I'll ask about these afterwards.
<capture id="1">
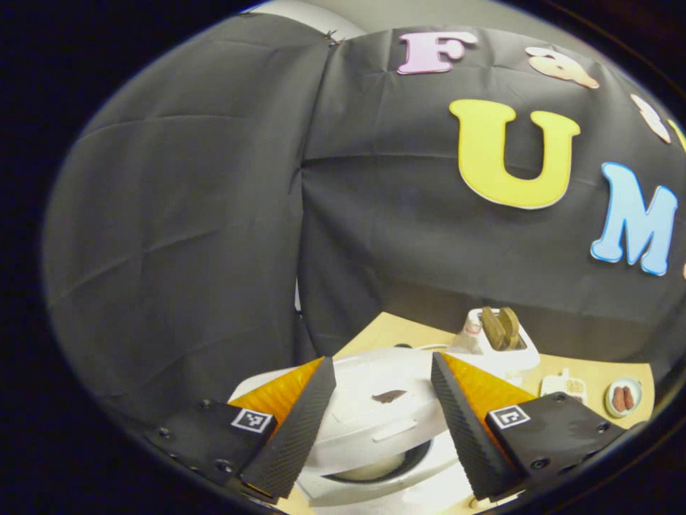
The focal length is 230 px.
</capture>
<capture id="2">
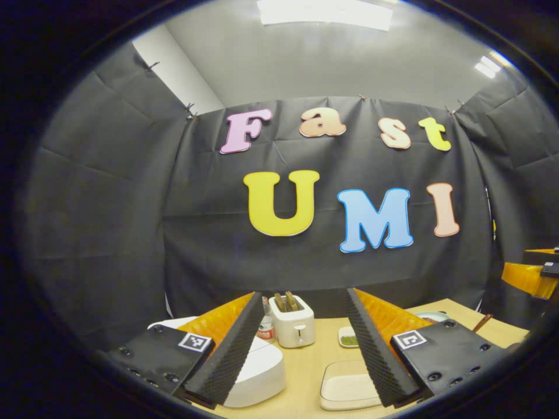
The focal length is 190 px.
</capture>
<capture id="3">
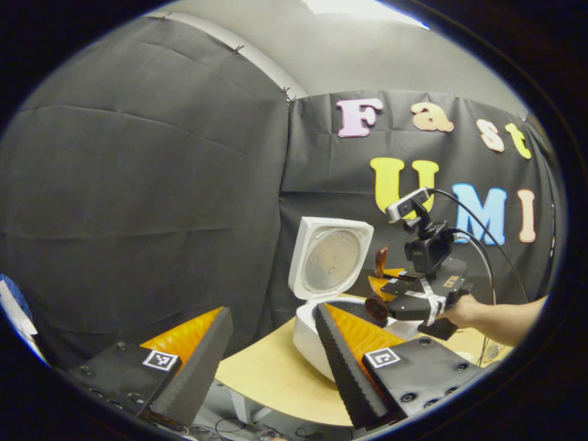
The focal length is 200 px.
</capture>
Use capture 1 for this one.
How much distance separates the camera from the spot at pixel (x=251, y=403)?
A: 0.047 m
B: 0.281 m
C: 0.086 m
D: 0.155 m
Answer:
C
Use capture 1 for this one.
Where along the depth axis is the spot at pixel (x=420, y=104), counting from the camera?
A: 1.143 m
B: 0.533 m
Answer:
B
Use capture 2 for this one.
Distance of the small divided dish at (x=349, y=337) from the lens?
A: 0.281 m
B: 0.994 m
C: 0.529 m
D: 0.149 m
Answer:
C
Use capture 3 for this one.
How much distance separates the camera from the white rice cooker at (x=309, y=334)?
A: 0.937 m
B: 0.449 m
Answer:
B
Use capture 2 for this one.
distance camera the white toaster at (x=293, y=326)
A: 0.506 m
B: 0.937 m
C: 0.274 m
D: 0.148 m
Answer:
A
